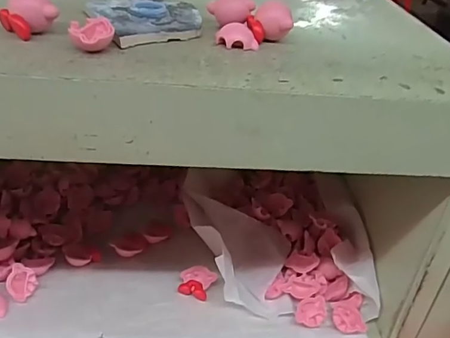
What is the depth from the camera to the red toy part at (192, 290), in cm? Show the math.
Opposite edges: (178, 287), (206, 297)
Physical size across the line of sight ≈ 3.3 cm
Size in pixels = √((206 − 178)² + (297 − 287)²) = 30 px
Focal length ≈ 450 px
Depth = focal length × physical size / size in pixels = 450 × 3.3 / 30 = 49.5 cm
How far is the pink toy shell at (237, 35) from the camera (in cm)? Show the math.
Opposite edges: (215, 40), (258, 44)
Physical size across the line of sight ≈ 3.2 cm
Size in pixels = √((258 − 215)² + (44 − 40)²) = 43 px
Depth = focal length × physical size / size in pixels = 450 × 3.2 / 43 = 33.5 cm
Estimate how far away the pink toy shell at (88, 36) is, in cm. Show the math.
Opposite edges: (68, 31), (114, 31)
Physical size across the line of sight ≈ 3.1 cm
Size in pixels = 114 − 68 = 46 px
Depth = focal length × physical size / size in pixels = 450 × 3.1 / 46 = 30.3 cm
